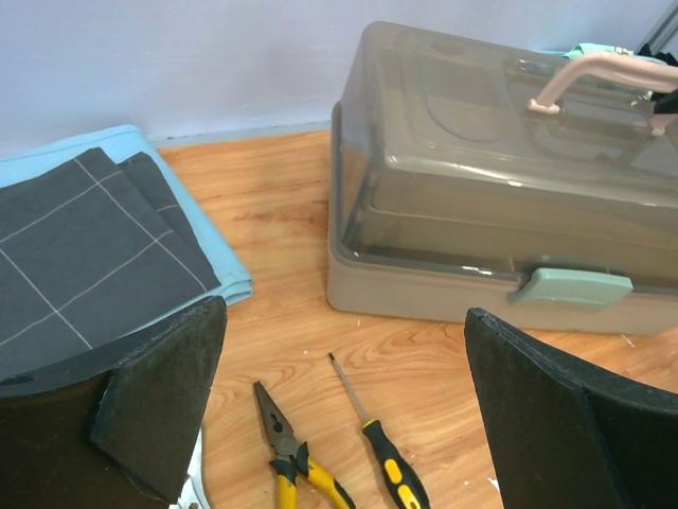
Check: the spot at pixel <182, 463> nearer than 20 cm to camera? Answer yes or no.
yes
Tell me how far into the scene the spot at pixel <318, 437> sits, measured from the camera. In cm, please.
I'd estimate 35.9 cm.
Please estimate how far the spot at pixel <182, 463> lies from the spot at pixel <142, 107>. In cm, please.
They're about 49.6 cm apart.
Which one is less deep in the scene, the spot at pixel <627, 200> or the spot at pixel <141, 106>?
I'd say the spot at pixel <627, 200>.
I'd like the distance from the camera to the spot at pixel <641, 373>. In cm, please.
Its depth is about 45.9 cm.
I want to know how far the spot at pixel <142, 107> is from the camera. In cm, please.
Roughly 49.9 cm from the viewpoint.
